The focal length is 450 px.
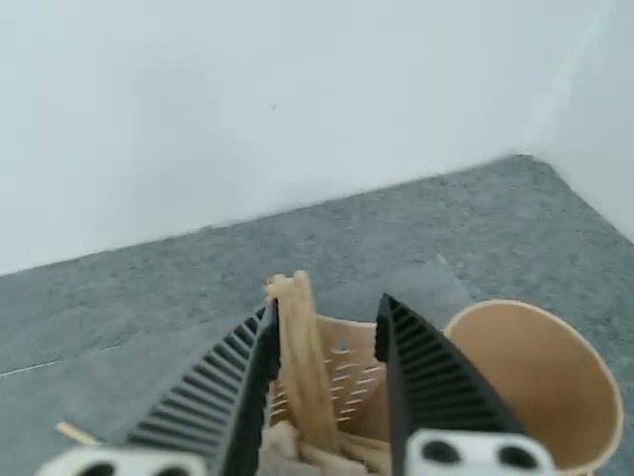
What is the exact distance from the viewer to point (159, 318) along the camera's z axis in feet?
1.27

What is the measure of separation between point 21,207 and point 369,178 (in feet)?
1.13

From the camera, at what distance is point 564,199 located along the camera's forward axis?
0.61 m

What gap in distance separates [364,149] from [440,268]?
15.3 centimetres

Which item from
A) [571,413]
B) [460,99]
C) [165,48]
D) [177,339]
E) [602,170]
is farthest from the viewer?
[602,170]

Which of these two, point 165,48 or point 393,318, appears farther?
point 165,48

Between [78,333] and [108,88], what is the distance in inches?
7.69

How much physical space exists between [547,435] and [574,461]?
0.093 ft

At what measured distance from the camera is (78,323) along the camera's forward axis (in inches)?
14.62

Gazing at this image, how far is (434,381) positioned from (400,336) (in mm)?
17

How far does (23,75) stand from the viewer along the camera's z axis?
0.28 meters

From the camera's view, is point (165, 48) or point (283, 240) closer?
point (165, 48)

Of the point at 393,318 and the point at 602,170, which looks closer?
the point at 393,318

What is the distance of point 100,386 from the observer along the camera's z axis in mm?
341

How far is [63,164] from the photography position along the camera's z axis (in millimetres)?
334

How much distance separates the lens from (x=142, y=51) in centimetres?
30.2

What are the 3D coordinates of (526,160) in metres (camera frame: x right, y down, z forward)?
(0.314, -0.117, 0.667)

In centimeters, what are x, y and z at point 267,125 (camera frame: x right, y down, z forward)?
(-4.2, -10.1, 39.9)

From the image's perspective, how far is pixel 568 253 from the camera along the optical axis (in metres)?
0.54

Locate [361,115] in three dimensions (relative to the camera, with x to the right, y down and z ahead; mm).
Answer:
(46, -123, 446)

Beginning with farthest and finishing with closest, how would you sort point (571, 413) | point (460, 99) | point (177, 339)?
point (460, 99) → point (177, 339) → point (571, 413)

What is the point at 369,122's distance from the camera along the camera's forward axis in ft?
1.51

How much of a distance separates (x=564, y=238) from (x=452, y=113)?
8.43 inches
